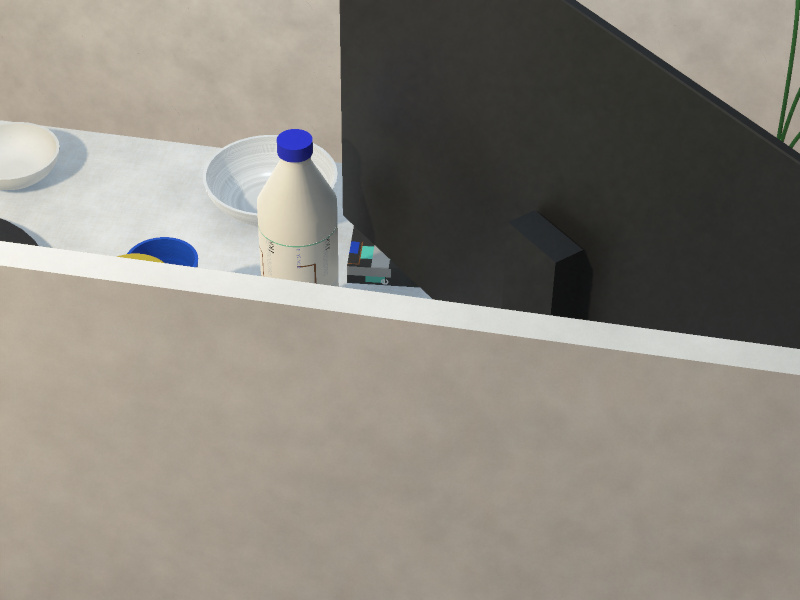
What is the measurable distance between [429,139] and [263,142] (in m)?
0.419

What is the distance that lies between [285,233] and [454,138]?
0.675 feet

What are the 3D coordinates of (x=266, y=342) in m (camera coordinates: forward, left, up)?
(0.918, 0.074, -0.023)

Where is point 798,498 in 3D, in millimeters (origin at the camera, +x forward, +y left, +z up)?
(918, -219, -109)

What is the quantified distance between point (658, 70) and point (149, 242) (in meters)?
0.607

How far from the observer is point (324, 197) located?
1.411m

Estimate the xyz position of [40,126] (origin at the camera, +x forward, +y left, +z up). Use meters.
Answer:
(1.712, 0.369, 0.178)

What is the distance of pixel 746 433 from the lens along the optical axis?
2.932ft

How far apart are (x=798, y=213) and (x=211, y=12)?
1.223m

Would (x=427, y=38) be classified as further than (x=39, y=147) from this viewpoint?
No

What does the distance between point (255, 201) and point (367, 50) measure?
36.4 centimetres

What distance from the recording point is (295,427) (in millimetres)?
958

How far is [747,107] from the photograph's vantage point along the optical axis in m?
2.004

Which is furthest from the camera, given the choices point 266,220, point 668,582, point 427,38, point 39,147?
point 39,147

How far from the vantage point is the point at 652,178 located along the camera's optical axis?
1.082 meters

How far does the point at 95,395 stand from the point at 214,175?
2.330 feet

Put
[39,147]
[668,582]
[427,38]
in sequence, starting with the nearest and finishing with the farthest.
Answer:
[668,582], [427,38], [39,147]

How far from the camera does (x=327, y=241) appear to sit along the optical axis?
1.430 m

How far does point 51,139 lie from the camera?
1704 millimetres

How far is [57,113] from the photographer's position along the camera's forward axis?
2.214 meters

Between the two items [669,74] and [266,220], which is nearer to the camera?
[669,74]

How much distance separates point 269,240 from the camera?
1425 millimetres
